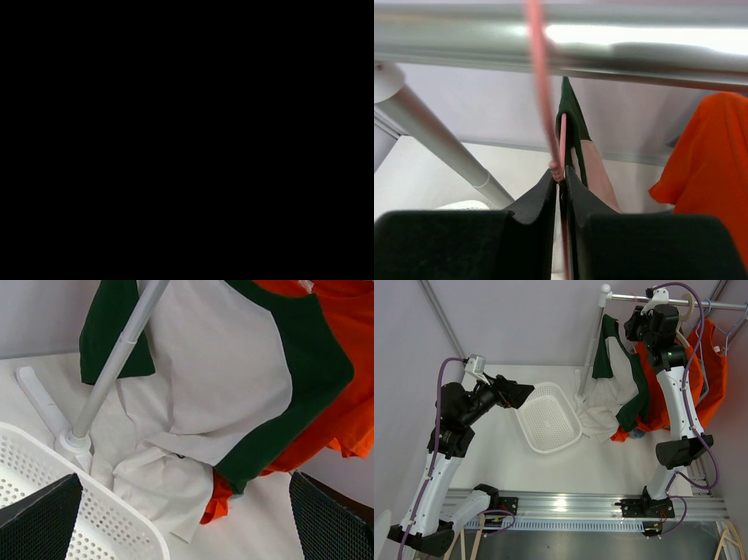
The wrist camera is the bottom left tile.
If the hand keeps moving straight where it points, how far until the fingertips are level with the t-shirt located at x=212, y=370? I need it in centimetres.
That'd be 37 centimetres.
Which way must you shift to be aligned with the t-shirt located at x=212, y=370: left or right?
I'd say right.
